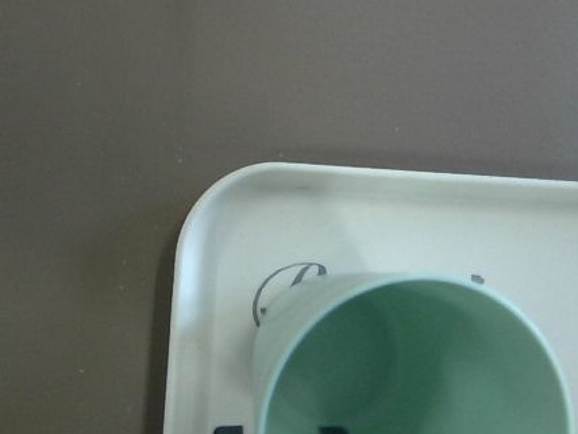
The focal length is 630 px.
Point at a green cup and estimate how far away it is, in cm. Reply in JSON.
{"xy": [386, 361], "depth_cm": 22.8}
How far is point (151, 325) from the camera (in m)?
0.223
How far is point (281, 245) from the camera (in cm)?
23.1
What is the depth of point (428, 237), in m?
0.238
